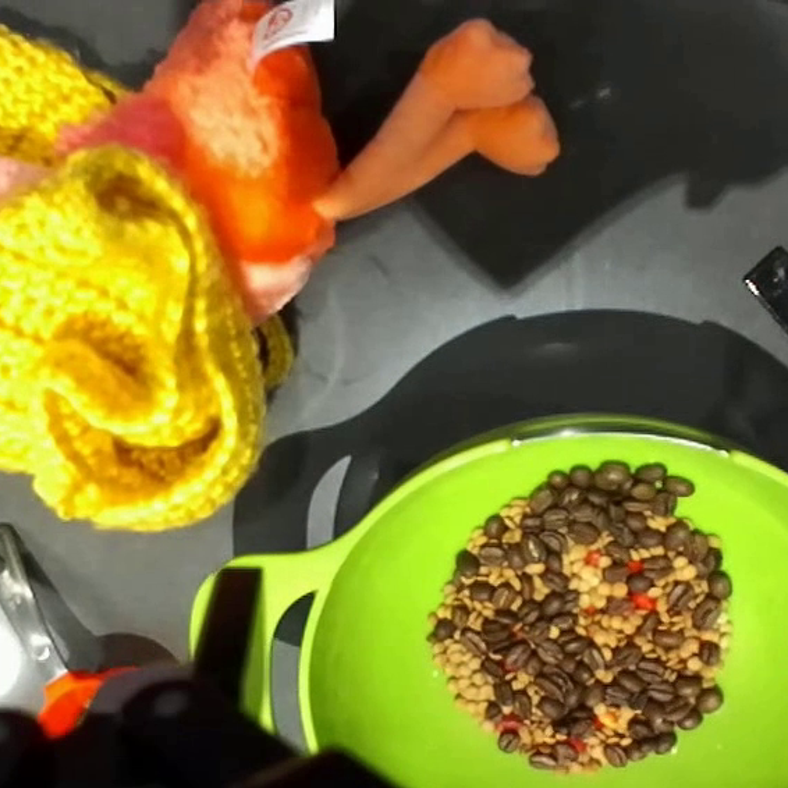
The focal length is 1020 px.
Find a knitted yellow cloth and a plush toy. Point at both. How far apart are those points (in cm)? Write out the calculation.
Knitted yellow cloth: at (60, 364), depth ~ 29.5 cm
Plush toy: at (49, 238), depth ~ 28.4 cm
Gap in the image plane ~ 3.3 cm
Depth gap = 29.5 - 28.4 = 1.1 cm
Straight-line distance = sqrt(gap in the image plane**2 + depth gap**2) = sqrt(3.3**2 + 1.1**2) = 3.5 cm
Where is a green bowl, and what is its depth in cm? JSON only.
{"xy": [760, 770], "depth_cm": 37.3}
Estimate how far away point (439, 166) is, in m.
0.34
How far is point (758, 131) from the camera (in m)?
0.34
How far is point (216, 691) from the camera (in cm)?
11.7
